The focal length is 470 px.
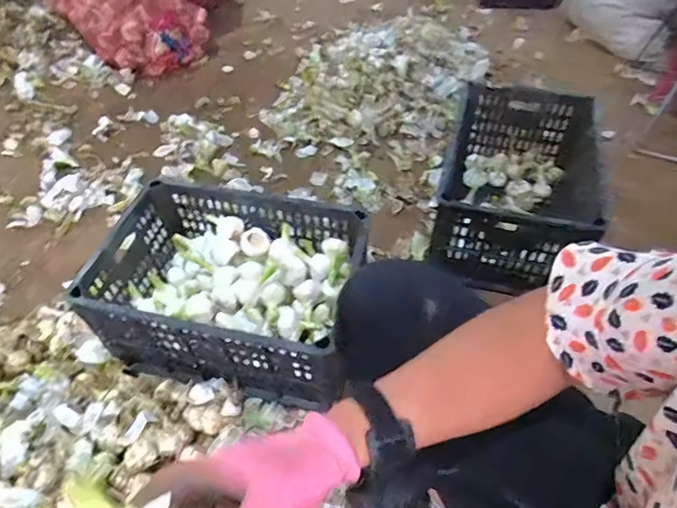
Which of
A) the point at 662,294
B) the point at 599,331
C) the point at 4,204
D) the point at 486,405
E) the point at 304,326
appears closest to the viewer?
the point at 662,294

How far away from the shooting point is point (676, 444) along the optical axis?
28.1 centimetres

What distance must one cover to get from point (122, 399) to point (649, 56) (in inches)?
76.93

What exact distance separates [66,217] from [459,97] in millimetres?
1139

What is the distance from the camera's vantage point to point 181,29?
1416 mm

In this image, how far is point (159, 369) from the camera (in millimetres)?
856

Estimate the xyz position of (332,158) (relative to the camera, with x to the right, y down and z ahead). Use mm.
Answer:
(-17, -258, 1266)

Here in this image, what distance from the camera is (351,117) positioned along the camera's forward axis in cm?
132.7

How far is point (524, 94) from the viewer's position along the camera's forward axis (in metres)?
1.081

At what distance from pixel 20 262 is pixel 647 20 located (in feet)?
6.508

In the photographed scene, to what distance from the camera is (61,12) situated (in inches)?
59.18

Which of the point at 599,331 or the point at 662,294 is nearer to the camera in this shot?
the point at 662,294

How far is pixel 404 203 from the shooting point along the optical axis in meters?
1.162

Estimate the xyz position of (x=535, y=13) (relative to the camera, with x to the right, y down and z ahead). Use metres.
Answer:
(0.729, -0.890, 1.726)

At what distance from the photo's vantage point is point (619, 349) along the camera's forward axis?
0.313 metres

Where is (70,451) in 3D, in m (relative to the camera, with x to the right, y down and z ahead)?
(-0.430, 0.318, 0.749)

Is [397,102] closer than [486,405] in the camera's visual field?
No

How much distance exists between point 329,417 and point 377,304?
0.485 ft

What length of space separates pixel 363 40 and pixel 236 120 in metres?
0.449

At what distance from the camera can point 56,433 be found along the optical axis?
0.758 meters

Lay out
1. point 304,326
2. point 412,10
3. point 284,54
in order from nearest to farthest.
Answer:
point 304,326
point 284,54
point 412,10

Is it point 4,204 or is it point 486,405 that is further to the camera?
point 4,204

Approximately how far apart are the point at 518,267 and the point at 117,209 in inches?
36.69
